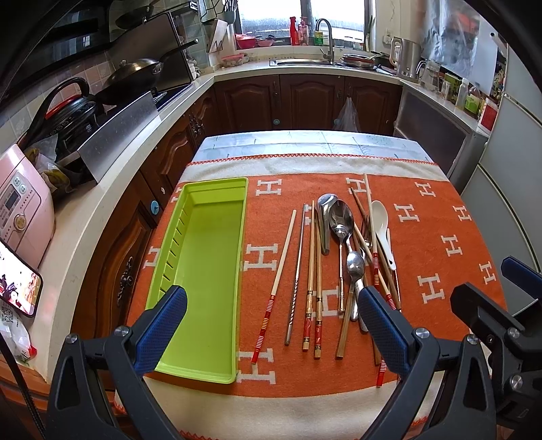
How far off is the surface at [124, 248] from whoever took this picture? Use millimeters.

around 367 mm

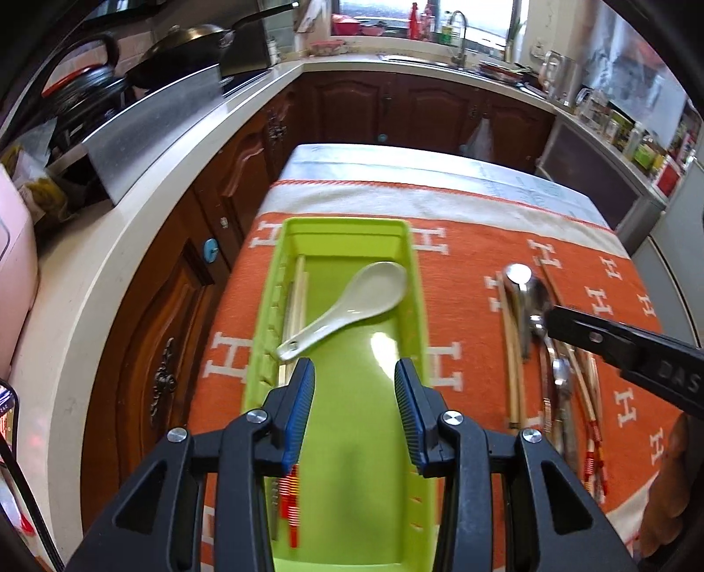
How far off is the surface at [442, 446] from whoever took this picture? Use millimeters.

around 70 mm

